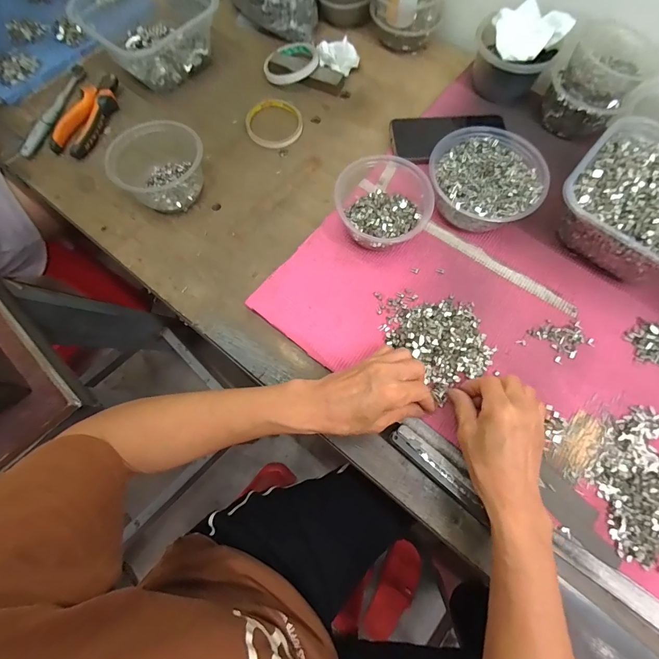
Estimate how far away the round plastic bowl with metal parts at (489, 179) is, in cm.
45.4
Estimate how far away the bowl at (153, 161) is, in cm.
47.2
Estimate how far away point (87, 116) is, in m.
0.52
